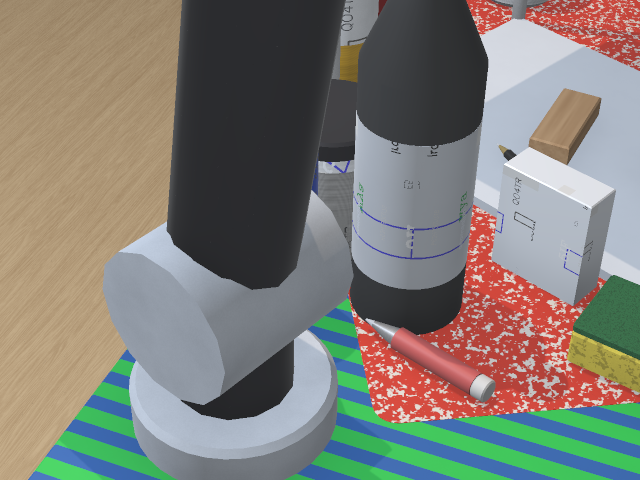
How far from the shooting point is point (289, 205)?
0.59 metres

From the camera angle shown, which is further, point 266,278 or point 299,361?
point 299,361

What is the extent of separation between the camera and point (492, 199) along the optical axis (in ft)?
2.96

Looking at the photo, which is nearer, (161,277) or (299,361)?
(161,277)

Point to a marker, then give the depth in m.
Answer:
(436, 361), 0.761 m

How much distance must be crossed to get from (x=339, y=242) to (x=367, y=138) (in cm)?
8.4

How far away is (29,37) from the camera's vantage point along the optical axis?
9.464ft

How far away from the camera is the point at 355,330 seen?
80.2 centimetres

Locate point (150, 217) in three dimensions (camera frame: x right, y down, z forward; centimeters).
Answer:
(-32.7, -4.3, 235.1)

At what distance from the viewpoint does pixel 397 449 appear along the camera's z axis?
2.370 ft

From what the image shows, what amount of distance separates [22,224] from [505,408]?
68.02 inches

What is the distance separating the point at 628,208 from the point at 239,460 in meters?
0.38

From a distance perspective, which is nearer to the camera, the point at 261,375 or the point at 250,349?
the point at 250,349

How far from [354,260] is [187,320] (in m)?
0.20

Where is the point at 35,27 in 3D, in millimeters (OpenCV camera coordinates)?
(-682, -510, 2922)

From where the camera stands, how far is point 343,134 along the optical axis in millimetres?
788

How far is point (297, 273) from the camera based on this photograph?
0.65 metres

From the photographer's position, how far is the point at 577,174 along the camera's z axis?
79.7 cm
